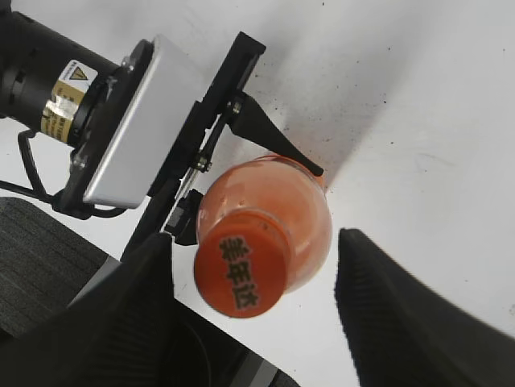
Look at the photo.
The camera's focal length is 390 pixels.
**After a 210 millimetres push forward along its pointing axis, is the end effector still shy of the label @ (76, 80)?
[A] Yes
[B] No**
[B] No

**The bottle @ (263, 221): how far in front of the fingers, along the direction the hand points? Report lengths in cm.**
0.7 centimetres

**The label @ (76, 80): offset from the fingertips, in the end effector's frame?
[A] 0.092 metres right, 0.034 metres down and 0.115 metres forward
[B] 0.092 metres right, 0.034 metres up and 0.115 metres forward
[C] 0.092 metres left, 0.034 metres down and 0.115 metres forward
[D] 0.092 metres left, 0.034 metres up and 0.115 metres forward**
[D] 0.092 metres left, 0.034 metres up and 0.115 metres forward

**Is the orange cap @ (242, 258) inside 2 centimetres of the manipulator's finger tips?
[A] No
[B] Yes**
[B] Yes

